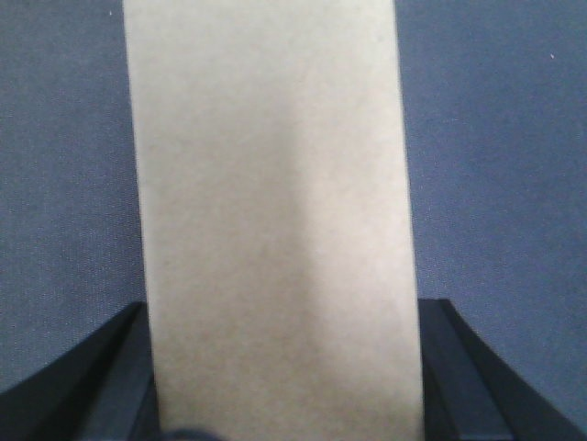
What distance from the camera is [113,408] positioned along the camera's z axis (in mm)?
72

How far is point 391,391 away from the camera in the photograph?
78 mm

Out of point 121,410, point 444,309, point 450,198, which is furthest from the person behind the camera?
point 450,198

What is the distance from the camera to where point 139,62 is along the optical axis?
0.082m

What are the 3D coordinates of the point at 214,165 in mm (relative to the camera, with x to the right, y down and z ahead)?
(-11, -6, 81)

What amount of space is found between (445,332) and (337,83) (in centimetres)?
5.2

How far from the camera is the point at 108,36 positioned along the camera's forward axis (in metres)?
0.371

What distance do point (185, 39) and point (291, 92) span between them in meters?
0.021

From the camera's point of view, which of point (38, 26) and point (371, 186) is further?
point (38, 26)

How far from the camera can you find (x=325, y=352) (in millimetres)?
79

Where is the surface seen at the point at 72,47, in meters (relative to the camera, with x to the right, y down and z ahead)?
(-0.165, -0.125, 0.368)

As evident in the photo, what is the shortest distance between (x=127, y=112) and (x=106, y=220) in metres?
0.087

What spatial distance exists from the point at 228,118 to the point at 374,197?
0.030 metres

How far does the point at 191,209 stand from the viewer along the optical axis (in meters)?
0.081

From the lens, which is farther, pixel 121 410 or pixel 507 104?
pixel 507 104

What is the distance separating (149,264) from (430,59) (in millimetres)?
363

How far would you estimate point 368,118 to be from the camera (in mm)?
81

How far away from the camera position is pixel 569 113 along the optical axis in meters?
0.380

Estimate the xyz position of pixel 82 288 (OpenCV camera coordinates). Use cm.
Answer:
(-14.4, 6.3, 33.4)

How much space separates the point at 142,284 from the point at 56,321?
0.214ft

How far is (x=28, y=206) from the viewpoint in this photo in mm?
343

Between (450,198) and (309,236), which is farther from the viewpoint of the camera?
(450,198)

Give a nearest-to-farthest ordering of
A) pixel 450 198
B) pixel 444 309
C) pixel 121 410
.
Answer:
pixel 121 410 < pixel 444 309 < pixel 450 198
